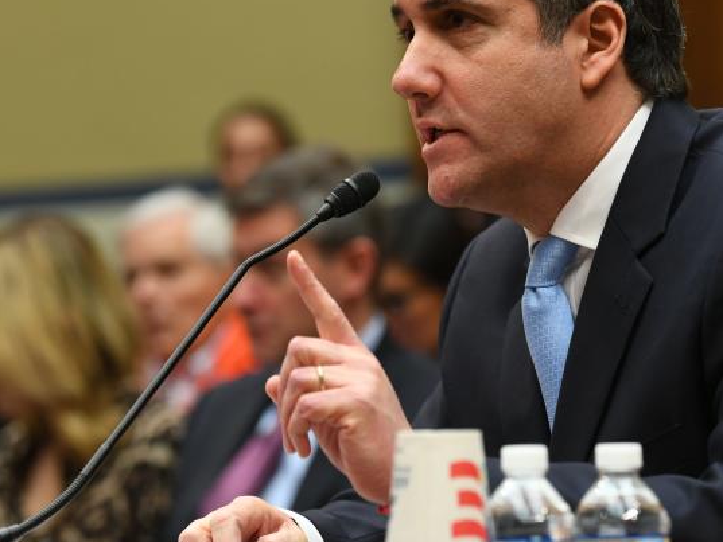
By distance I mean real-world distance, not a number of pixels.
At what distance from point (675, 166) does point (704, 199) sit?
0.14m

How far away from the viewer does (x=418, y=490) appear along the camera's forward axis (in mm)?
2988

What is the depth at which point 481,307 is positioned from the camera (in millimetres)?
4652

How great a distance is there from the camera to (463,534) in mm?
2961

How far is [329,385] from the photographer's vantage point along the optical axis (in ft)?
12.0

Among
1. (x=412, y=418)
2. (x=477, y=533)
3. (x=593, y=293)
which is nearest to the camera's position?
(x=477, y=533)

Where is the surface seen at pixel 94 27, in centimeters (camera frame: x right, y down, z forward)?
(-112, -103, 1586)

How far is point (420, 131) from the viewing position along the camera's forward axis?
176 inches

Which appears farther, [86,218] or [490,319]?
[86,218]

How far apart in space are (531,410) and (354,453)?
2.29ft

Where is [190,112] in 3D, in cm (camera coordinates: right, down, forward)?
(-70, -65, 1541)

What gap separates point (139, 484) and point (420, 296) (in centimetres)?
123

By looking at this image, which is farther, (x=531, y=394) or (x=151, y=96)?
(x=151, y=96)

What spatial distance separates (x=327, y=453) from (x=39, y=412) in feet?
17.8

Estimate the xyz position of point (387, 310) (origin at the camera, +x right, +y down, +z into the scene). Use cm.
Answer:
(6, 10, 922)

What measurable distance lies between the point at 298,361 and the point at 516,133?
0.75m

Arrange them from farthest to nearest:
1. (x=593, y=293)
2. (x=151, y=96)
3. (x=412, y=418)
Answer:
(x=151, y=96), (x=412, y=418), (x=593, y=293)

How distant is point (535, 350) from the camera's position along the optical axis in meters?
4.35

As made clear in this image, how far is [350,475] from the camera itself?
3.67 metres

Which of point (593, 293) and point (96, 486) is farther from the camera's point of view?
point (96, 486)

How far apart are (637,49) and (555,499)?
4.79 ft

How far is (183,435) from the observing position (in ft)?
26.9

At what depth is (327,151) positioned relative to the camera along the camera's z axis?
329 inches
